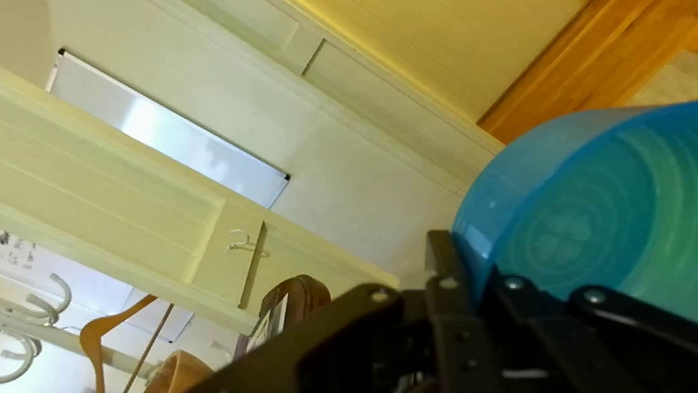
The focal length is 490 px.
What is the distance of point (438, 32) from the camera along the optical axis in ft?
9.480

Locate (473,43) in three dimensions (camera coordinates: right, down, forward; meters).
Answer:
(0.743, -0.917, 2.936)

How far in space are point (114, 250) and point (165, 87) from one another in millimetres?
1226

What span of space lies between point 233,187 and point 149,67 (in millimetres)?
578

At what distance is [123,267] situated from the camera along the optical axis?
0.793m

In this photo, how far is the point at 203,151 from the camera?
6.682 feet

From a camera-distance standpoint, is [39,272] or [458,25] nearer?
[39,272]

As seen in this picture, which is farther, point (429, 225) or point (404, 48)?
point (404, 48)

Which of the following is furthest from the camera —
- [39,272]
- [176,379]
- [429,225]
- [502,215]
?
[39,272]

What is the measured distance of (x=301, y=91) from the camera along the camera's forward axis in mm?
1919

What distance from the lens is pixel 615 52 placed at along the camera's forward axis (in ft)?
8.053

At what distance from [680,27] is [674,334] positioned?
259.3 centimetres

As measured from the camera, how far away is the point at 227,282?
35.26 inches

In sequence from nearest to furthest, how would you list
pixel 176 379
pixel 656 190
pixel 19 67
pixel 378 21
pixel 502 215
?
pixel 502 215 → pixel 656 190 → pixel 176 379 → pixel 19 67 → pixel 378 21

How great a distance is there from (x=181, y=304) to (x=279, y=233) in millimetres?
303

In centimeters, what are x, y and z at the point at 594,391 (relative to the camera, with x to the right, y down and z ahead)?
(4.1, 3.3, 8.0)

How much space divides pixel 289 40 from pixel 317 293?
1337 millimetres

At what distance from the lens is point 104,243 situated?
0.811 m

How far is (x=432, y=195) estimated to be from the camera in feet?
7.238

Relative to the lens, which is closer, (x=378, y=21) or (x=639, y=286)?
(x=639, y=286)

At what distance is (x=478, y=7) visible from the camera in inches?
110.95

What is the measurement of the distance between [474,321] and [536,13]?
3.139m

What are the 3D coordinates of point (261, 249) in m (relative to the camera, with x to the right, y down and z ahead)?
(-0.183, 0.112, 1.029)
